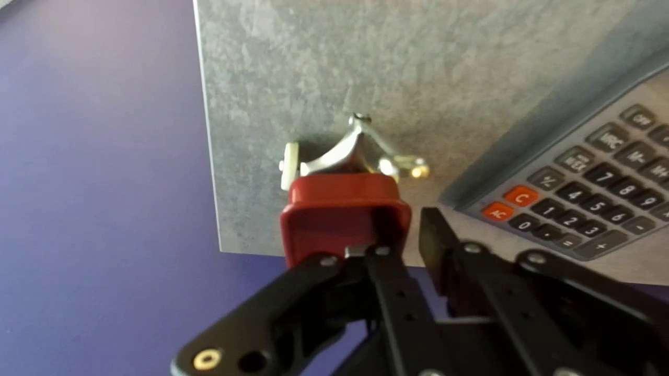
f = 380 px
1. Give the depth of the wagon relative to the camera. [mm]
131
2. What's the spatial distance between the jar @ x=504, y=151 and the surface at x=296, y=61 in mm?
Not in this picture.
